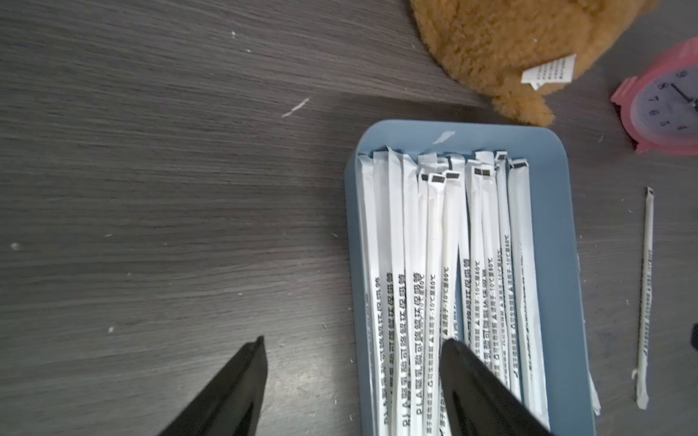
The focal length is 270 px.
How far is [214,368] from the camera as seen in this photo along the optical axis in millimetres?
161

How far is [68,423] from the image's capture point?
13.7cm

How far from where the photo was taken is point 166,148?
0.155 m

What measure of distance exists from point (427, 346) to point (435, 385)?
26mm

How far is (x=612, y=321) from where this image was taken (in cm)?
30.1

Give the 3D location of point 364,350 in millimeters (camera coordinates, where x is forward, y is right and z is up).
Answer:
(183, 10, -83)

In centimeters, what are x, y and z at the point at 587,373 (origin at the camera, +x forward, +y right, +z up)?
(21.5, 18.5, -11.3)

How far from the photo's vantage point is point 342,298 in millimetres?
192

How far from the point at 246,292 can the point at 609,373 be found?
1.252 ft

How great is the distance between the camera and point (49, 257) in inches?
5.36

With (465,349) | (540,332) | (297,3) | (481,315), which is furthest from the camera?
(540,332)

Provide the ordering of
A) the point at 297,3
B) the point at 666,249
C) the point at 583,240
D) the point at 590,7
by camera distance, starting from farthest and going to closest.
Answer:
the point at 666,249
the point at 583,240
the point at 297,3
the point at 590,7

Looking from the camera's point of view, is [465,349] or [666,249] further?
[666,249]

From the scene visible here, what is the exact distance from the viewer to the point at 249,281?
0.556 feet

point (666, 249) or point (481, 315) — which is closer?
point (481, 315)

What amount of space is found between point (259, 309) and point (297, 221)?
5.7cm

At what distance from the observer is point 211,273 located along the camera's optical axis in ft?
0.531

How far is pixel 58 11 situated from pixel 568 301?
38.4cm

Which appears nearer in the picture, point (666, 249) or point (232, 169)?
point (232, 169)

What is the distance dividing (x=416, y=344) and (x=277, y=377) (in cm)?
9.6

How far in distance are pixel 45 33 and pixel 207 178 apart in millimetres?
104

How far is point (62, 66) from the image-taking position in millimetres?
139

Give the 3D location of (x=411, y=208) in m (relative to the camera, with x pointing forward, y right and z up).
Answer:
(0.201, 0.046, 0.007)
